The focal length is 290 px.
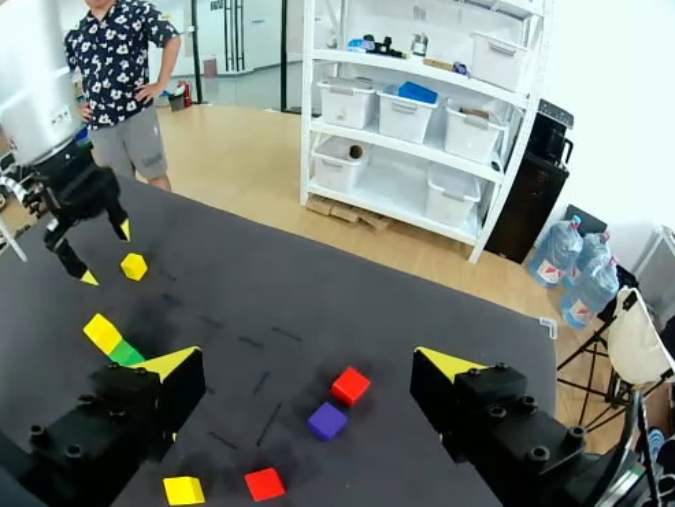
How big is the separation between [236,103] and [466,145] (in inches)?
125.14

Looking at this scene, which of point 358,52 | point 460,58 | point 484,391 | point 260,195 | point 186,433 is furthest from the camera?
point 260,195

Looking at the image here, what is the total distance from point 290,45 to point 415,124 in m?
2.30

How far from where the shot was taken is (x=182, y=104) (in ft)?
10.38

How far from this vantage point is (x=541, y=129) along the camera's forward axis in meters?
1.17

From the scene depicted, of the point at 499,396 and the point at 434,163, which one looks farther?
the point at 434,163

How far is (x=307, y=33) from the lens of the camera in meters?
1.12

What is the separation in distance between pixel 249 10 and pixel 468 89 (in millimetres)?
2764

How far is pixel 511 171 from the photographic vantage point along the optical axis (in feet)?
3.84

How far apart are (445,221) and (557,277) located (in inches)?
31.51

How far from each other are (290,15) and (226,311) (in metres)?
3.31

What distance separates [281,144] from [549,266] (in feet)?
7.61

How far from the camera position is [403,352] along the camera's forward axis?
0.36 metres

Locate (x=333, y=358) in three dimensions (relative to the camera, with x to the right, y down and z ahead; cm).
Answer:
(-0.4, 13.1, 34.5)

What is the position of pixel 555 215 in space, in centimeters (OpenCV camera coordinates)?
(142.1, -23.8, 148.1)

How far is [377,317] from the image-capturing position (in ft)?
1.30

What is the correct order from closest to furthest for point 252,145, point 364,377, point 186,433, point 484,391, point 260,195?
1. point 484,391
2. point 186,433
3. point 364,377
4. point 260,195
5. point 252,145

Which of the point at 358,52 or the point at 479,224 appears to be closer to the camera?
the point at 358,52

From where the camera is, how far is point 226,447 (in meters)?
0.24

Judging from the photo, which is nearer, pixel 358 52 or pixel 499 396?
pixel 499 396

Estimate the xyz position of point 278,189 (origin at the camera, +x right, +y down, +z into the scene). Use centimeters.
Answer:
(-39.8, -43.4, 191.3)

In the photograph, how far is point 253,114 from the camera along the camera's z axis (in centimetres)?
306.5

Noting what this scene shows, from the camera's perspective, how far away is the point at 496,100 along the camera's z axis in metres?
1.32
